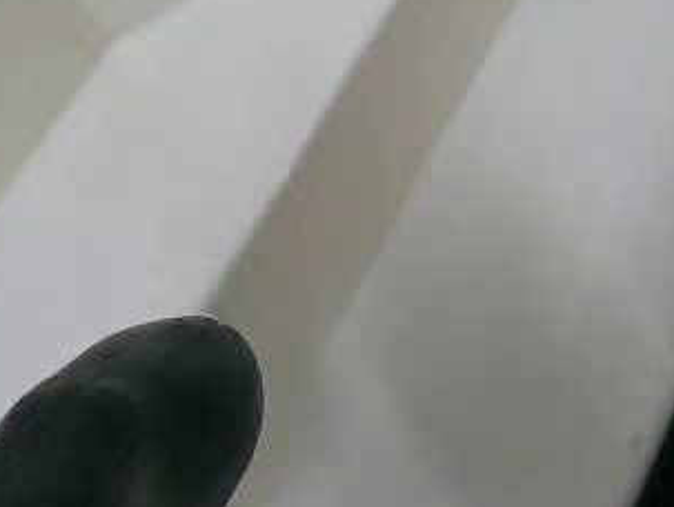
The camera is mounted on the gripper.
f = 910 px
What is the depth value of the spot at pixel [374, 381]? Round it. Approximately 6 in.
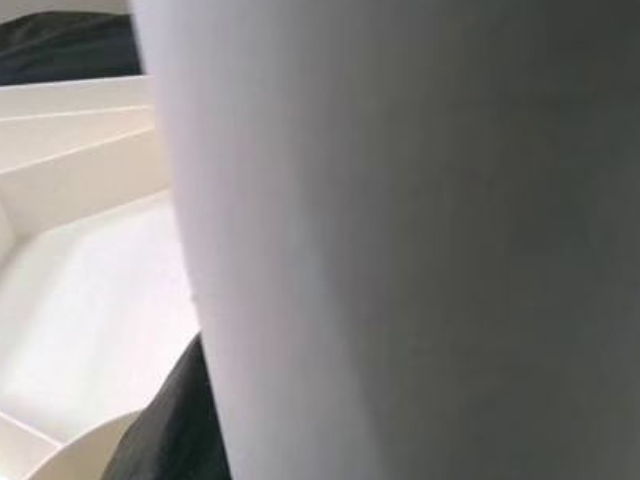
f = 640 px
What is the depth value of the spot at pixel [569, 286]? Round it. Approximately 2 in.
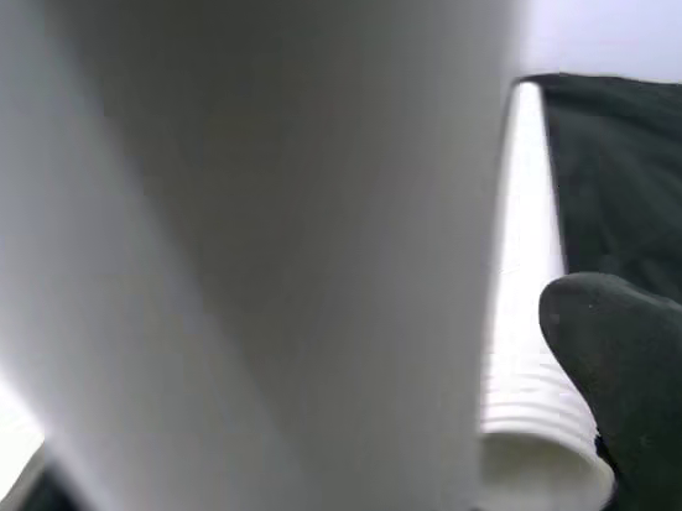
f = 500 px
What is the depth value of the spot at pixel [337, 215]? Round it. Approximately 4 in.
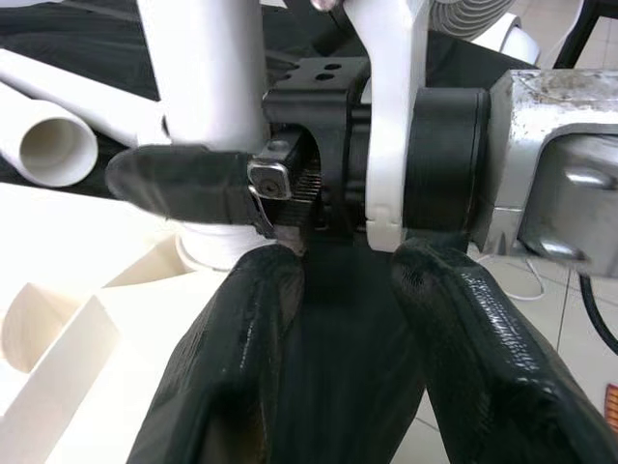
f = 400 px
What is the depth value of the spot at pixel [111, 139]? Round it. Approximately 11 in.
